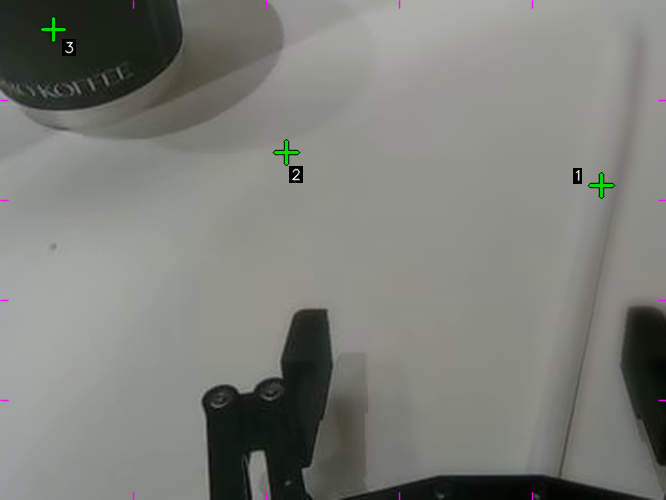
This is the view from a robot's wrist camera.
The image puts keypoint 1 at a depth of 0.225 m.
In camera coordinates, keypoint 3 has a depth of 0.219 m.
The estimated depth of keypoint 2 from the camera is 0.246 m.
